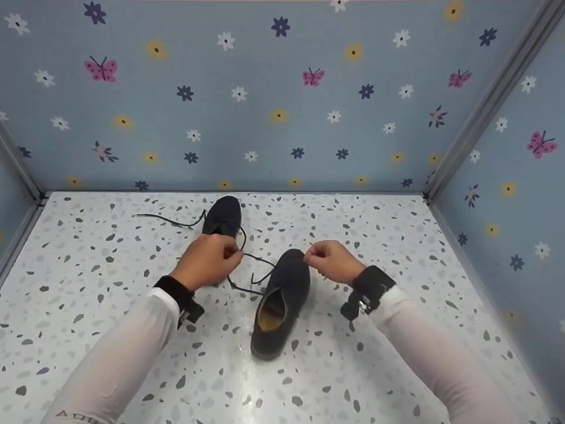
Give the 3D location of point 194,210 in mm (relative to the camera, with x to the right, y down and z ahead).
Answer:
(-245, -4, 857)

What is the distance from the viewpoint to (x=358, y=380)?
608 millimetres

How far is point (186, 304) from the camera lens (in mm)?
488

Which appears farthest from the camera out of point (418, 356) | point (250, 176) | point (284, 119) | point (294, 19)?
point (250, 176)

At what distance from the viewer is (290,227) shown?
0.86 m

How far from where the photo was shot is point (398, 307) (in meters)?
0.50

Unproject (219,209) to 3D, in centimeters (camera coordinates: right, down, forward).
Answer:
(-16.3, -0.5, 79.7)

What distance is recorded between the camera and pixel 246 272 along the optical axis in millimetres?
743

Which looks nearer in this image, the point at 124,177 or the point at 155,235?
the point at 155,235

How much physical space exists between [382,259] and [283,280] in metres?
0.32

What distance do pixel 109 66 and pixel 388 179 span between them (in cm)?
81.9

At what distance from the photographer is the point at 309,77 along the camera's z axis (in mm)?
730

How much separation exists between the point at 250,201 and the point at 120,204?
1.176 ft

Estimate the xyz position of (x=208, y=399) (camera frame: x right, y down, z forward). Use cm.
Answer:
(-13.5, 34.0, 55.6)

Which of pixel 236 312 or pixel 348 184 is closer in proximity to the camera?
pixel 236 312

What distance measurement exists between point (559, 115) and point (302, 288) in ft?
2.15

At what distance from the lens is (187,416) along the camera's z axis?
53.4 cm

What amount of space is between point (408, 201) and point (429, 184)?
115mm

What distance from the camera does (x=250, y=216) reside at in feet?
2.83

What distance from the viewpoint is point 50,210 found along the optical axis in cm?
79.5

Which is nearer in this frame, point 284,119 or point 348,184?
point 284,119

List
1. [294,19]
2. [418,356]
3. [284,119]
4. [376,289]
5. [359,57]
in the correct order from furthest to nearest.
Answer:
[284,119], [359,57], [294,19], [376,289], [418,356]

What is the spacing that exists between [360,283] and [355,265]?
34mm
